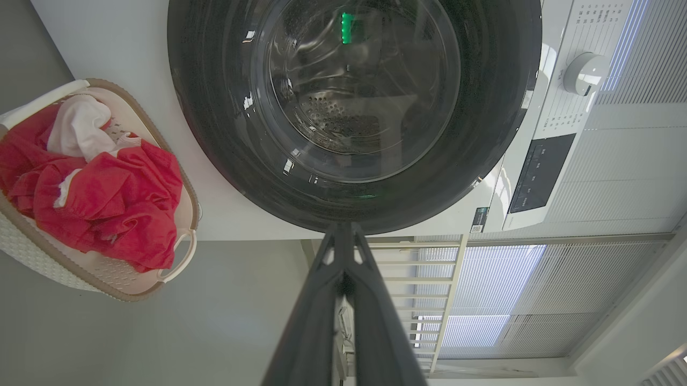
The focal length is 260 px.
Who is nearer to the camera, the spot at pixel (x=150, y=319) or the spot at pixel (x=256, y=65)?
The spot at pixel (x=256, y=65) is closest.
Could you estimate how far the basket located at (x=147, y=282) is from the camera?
Somewhere near 16.1 in.
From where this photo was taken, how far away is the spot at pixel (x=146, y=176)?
I'd say 16.0 in.
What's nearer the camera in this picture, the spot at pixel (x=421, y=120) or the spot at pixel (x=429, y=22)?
It looks like the spot at pixel (x=429, y=22) is nearer.
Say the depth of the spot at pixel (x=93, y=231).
The spot at pixel (x=93, y=231) sits about 14.3 in away.
